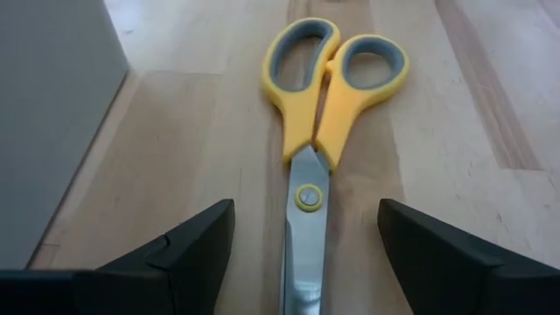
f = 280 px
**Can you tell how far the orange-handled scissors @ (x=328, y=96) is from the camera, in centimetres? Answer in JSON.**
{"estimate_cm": 12.8}

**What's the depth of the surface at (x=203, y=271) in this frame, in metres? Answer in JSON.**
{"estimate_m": 0.075}

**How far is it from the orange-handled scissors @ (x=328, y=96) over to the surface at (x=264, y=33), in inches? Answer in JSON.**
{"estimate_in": 2.8}

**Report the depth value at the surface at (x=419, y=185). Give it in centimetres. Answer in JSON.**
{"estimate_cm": 11.6}

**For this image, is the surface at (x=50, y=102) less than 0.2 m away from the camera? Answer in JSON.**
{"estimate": true}

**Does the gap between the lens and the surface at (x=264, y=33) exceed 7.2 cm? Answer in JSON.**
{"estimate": true}

